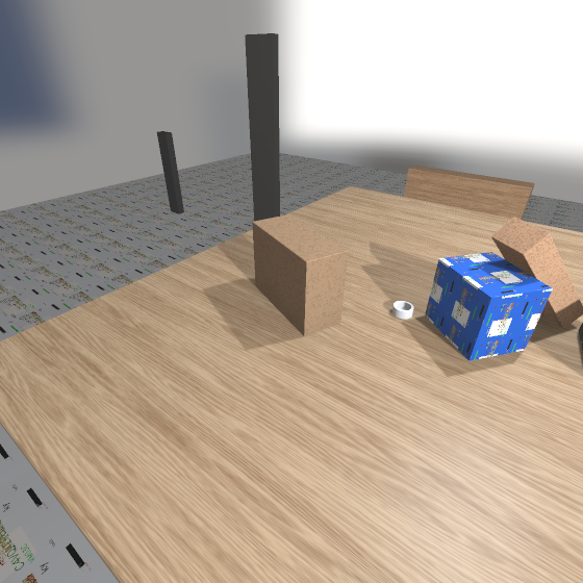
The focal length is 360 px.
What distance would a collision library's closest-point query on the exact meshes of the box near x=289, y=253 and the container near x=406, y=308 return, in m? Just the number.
0.097

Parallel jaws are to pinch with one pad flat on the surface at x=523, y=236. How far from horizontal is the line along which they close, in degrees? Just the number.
46

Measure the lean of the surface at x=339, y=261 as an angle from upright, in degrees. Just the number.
0

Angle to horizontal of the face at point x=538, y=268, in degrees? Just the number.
89

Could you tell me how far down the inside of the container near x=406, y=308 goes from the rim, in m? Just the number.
0.012

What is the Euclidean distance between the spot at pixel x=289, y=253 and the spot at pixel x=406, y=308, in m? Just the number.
0.241

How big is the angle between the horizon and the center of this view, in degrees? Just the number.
32

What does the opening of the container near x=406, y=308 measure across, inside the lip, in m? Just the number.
0.026

